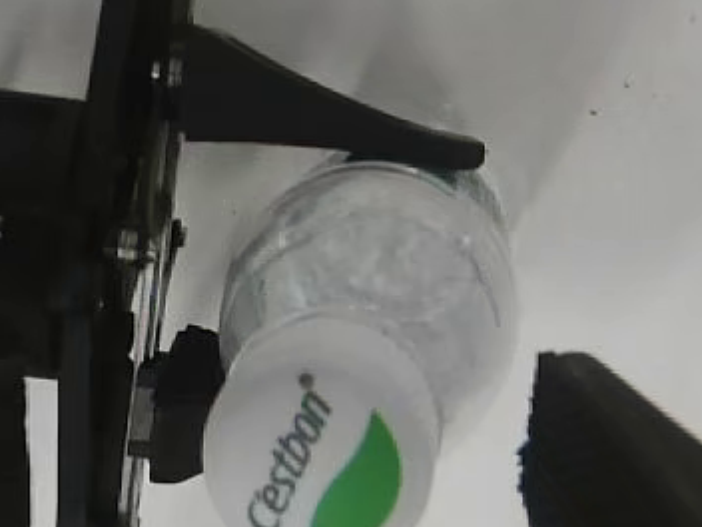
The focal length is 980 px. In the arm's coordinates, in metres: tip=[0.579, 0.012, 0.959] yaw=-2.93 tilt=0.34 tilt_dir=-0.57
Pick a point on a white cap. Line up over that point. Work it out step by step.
White cap: pixel (322, 432)
Going straight down, the gripper lands at: (290, 414)
Offset right in the image ~ 0.005 m
Offset up in the image ~ -0.002 m
Image right, in the arm's axes = (cos(yaw), sin(yaw)) = (cos(-2.93), sin(-2.93)) = (-0.978, -0.210)
Image up, in the arm's axes = (-sin(yaw), cos(yaw)) = (0.210, -0.978)
Move = offset right * image right + offset up * image up = 0.005 * (-0.978, -0.210) + (-0.002) * (0.210, -0.978) = (-0.005, 0.001) m
New position = tip + move = (0.579, 0.012) + (-0.005, 0.001) = (0.574, 0.013) m
Distance to move = sqrt((-0.005)**2 + 0.001**2) = 0.005 m
Lined up before the move (within 0.02 m)? 0.005 < 0.02, so yes
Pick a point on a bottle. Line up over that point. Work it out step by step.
Bottle: pixel (367, 324)
Going straight down, the gripper lands at: (290, 414)
Offset right in the image ~ 0.009 m
Offset up in the image ~ 0.010 m
Image right, in the arm's axes = (cos(yaw), sin(yaw)) = (cos(-2.93), sin(-2.93)) = (-0.978, -0.210)
Image up, in the arm's axes = (-sin(yaw), cos(yaw)) = (0.210, -0.978)
Move = offset right * image right + offset up * image up = 0.009 * (-0.978, -0.210) + 0.010 * (0.210, -0.978) = (-0.007, -0.012) m
New position = tip + move = (0.579, 0.012) + (-0.007, -0.012) = (0.572, 0.000) m
Distance to move = sqrt((-0.007)**2 + (-0.012)**2) = 0.014 m
Lined up before the move (within 0.02 m)? 0.014 < 0.02, so yes
